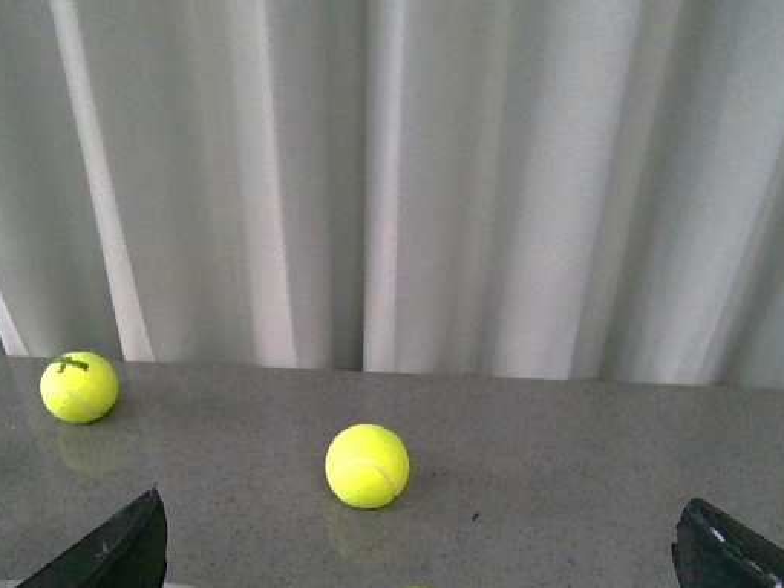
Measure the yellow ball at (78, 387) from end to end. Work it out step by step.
Real size ≈ 6.7 cm
Edge pixels: (78, 352), (78, 423)
Size in pixels = 423 − 352 = 71 px
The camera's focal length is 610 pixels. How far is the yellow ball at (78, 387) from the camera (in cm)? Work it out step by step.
Distance from the camera = focal length × real size / size in pixels = 610 × 6.7 / 71 = 57.6 cm
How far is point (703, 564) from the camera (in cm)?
9.2
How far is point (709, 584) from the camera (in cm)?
9.0
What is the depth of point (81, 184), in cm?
62.4
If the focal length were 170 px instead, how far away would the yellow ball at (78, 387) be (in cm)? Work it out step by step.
Distance from the camera = focal length × real size / size in pixels = 170 × 6.7 / 71 = 16.0 cm
